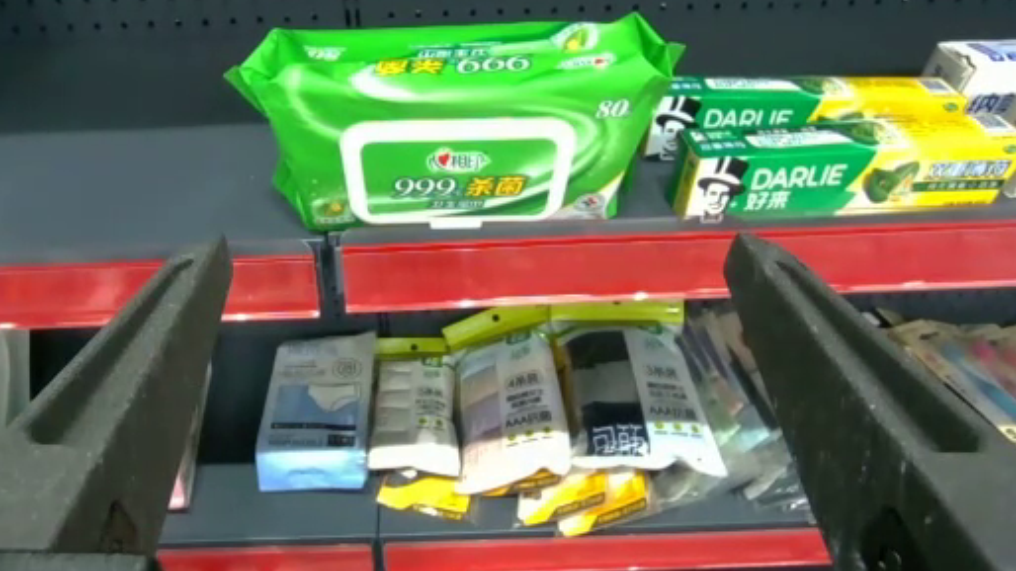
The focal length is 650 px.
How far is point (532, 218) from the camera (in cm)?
35.9
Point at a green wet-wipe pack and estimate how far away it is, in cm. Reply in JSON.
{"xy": [455, 127], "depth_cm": 30.8}
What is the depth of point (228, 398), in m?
0.789
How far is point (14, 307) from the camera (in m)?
0.383
